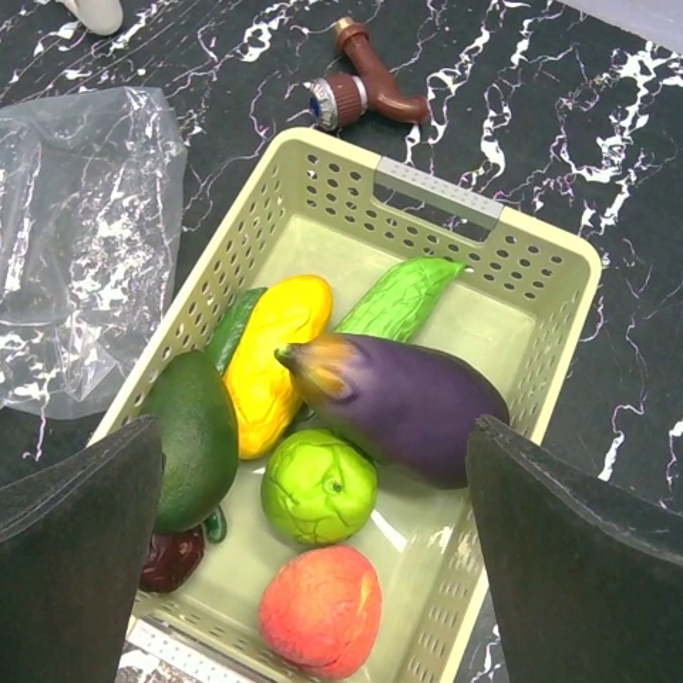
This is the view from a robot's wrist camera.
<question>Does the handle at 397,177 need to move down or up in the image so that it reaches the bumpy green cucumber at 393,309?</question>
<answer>down</answer>
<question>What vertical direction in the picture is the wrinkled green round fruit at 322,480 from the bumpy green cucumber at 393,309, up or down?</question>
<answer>down</answer>
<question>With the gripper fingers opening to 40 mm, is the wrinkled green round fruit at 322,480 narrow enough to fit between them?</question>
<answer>no</answer>
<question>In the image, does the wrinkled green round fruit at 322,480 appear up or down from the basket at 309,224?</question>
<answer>down</answer>
